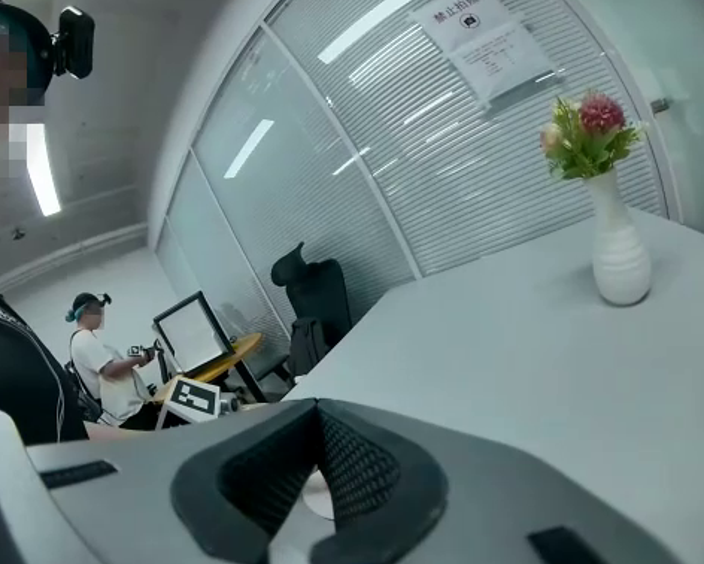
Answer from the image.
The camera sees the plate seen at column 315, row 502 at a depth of 10.3in.
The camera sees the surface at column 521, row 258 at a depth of 24.7in.
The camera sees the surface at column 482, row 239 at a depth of 33.3in.
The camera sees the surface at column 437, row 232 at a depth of 36.4in.
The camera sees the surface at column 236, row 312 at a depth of 78.9in.
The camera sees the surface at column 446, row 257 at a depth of 37.1in.
